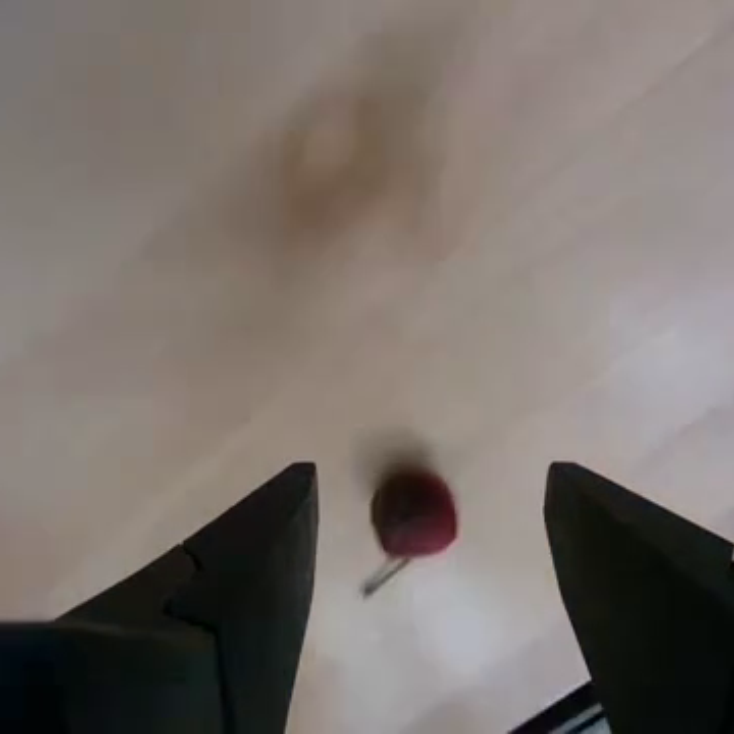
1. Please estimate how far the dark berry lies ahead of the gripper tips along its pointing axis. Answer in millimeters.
roughly 54 mm
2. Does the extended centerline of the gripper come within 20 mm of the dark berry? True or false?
false
